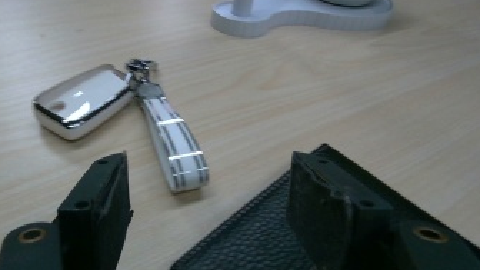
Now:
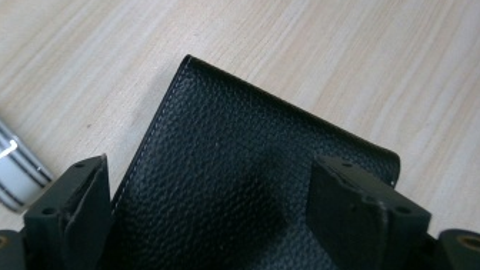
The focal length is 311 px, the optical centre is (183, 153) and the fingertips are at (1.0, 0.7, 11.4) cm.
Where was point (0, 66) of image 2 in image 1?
[194, 120]
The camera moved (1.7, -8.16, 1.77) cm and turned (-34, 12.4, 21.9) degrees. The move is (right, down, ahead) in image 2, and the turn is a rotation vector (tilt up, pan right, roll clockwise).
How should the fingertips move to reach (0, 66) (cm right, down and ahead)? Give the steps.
Match in image 1: (194, 120)
Lens distortion: small
With the camera's turn undone = (194, 120) rotated by (34, -12.4, -21.9) degrees = (57, -94)
Shift in y = -94 - 66 = -160 px
Pixels from centre = -94 - 153 = -247 px
Depth = (focal length · move down - pixels from centre · move ahead) / shift = (311 · (-8.16) - (-247) · 1.77) / (-160) = (-2537.76 - (-437.19)) / (-160) = -2100.57 / (-160) = 13.1 cm
Right of the camera = (x - centre x) · depth / focal length = (0 - 183) · 13.1 / 311 = -7.7 cm
Down from the camera = (y - centre y) · depth / focal length = (66 - 153) · 13.1 / 311 = -3.7 cm
Offset = (right, down, depth) - fingertips = (-7.7, -3.7, 13.1) - (1.0, 0.7, 11.4) = (-8.7, -4.4, 1.7) cm
Would the fingertips close on that exact spot? no
